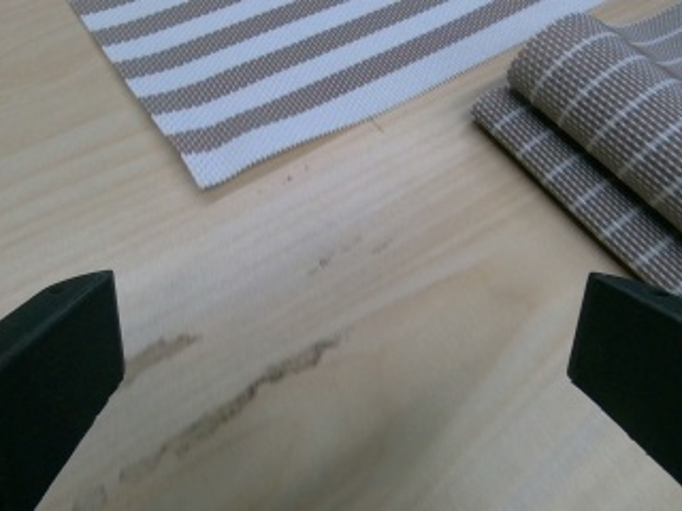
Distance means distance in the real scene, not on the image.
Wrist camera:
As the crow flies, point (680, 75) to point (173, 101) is 202 millimeters.
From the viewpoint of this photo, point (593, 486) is 127 millimeters away.
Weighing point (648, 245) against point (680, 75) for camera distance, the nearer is point (648, 245).
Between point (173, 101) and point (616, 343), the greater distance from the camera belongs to point (173, 101).
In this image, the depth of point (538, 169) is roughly 165 millimeters.
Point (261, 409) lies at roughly 124 millimeters from the camera.
